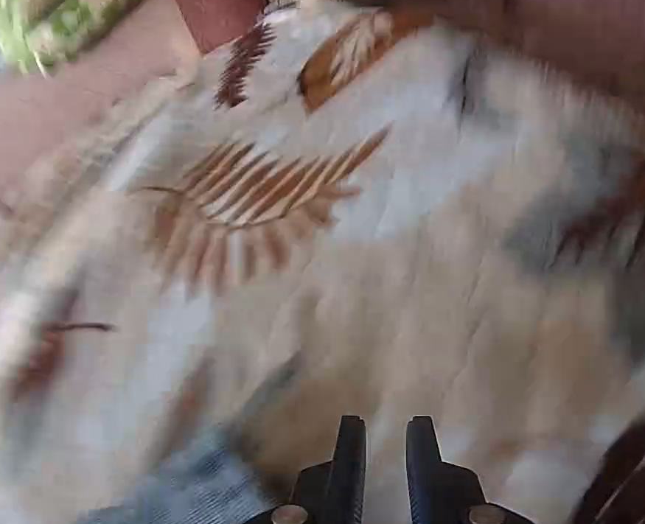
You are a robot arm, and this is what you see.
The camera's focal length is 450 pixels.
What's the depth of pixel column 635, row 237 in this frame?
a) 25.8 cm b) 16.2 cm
b
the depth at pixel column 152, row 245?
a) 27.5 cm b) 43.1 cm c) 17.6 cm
a
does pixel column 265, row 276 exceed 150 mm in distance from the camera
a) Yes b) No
a
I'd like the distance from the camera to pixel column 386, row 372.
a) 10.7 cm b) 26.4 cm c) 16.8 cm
c
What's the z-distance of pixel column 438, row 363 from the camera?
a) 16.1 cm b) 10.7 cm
a
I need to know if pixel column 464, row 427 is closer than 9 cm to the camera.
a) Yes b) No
b
